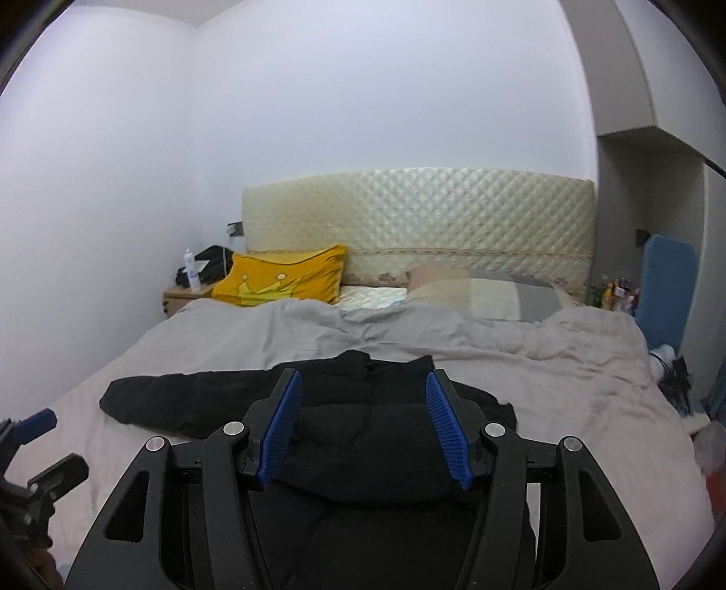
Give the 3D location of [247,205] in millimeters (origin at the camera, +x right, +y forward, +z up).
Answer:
(-599, 1319, 501)

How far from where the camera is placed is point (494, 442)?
0.228ft

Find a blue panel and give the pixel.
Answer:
[667,290]

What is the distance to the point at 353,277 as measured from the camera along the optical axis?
4.190ft

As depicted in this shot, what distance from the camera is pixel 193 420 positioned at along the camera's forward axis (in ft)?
1.41

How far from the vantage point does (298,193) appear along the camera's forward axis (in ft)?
4.02

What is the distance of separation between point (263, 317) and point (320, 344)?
22.6 centimetres

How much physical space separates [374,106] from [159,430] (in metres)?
1.42

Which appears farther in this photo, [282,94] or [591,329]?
[282,94]

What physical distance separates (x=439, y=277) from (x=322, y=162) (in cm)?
77.6

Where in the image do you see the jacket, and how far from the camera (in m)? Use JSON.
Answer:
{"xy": [363, 454], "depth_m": 0.337}

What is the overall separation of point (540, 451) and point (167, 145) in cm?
193.2

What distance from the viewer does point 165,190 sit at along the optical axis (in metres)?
1.26

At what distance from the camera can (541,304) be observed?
791 mm

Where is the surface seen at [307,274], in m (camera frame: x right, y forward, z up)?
(-0.224, 1.136, 0.110)

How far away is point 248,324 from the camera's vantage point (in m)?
0.82

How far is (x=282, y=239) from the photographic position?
4.312 feet

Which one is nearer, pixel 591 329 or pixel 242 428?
pixel 242 428
